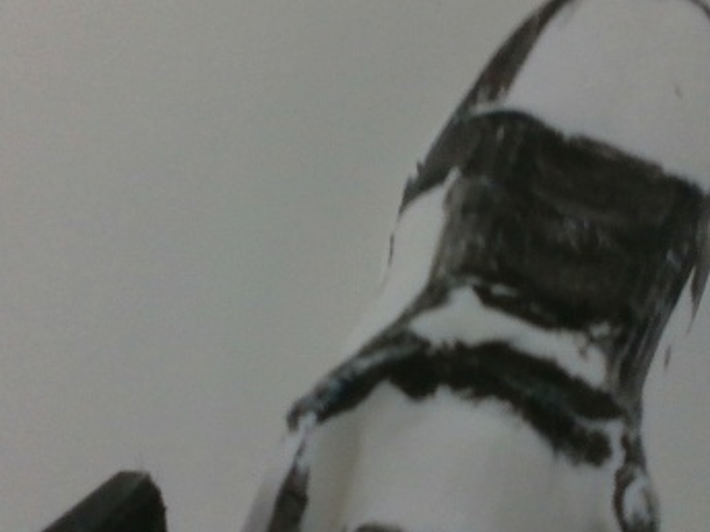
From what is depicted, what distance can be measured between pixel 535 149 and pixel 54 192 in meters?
0.10

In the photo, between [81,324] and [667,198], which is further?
[81,324]

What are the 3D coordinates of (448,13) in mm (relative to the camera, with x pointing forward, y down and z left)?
(204, -55, -20)

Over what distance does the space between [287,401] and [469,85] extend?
0.253ft

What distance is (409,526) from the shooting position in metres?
0.11

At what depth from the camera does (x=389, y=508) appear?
0.352 ft

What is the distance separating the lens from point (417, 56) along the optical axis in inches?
7.92

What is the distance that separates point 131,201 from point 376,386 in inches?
3.75

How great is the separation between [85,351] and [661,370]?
0.366ft

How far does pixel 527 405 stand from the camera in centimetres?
11.4

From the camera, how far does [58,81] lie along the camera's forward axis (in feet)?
0.66

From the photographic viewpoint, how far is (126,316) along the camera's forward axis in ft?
0.61

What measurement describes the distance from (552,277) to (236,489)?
7.7 centimetres

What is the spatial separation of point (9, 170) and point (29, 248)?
1.8 centimetres

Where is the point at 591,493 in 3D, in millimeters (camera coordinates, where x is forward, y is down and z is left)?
(113, 28, -29)

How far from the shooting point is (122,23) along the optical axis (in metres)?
0.20

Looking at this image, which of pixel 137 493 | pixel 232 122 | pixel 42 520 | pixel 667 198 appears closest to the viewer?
pixel 137 493

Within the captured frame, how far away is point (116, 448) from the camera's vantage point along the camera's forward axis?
177 millimetres

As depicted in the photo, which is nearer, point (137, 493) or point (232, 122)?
point (137, 493)

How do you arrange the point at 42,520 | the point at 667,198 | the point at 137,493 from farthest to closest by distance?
the point at 42,520, the point at 667,198, the point at 137,493

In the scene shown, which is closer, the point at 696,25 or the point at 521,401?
the point at 521,401

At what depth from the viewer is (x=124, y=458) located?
0.18 meters

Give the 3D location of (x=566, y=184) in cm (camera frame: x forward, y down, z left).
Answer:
(14.4, -1.3, -3.3)
